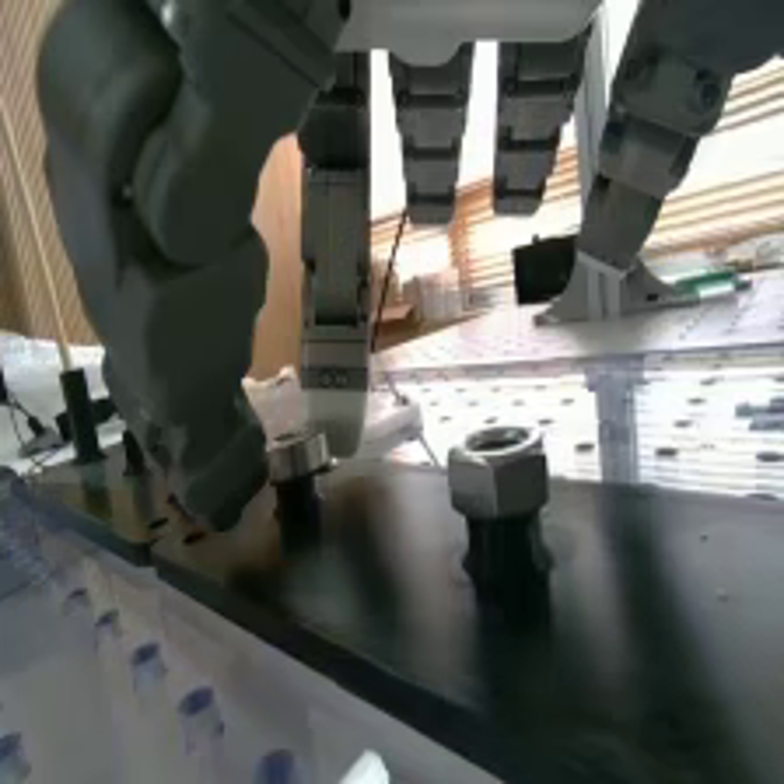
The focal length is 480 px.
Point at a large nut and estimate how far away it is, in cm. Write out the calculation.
Pixel: (498, 470)
Opposite edges: (449, 474), (547, 474)
Apparent span = 547 − 449 = 98 px
Physical span ≈ 1.8 cm
Depth = focal length × physical span ÷ apparent span = 480 × 1.8 ÷ 98 = 8.8 cm
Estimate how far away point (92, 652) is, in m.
0.110
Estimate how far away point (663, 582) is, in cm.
7.9
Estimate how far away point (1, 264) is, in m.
2.074
